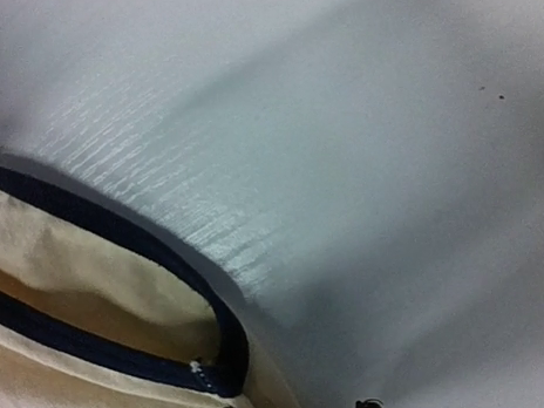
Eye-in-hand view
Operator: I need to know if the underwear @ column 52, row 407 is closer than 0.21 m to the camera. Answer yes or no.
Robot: Yes.
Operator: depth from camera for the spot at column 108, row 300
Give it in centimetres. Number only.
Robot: 9.7
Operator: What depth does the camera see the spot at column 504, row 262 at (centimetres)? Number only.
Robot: 9.3
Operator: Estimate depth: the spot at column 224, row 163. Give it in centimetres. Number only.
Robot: 9.8
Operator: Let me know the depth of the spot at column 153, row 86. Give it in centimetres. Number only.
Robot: 9.8
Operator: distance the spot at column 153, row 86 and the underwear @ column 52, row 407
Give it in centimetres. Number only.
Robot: 9.5
